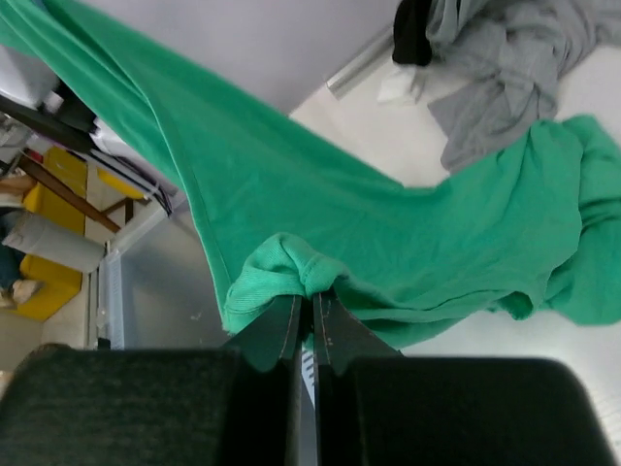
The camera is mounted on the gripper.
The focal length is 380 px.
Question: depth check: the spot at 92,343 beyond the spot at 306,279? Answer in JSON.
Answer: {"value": true}

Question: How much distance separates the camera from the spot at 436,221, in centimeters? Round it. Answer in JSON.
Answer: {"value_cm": 45}

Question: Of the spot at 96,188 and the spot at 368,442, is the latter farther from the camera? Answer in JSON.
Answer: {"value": false}

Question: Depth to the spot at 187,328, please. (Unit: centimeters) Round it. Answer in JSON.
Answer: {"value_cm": 66}

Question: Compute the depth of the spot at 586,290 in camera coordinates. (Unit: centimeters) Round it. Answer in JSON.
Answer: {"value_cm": 36}

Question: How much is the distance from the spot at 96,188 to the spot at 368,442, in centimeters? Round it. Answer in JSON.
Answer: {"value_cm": 387}

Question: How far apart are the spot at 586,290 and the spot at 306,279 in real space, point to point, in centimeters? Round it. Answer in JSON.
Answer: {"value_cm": 36}

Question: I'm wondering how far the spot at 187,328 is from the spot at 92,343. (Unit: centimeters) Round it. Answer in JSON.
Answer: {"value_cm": 29}

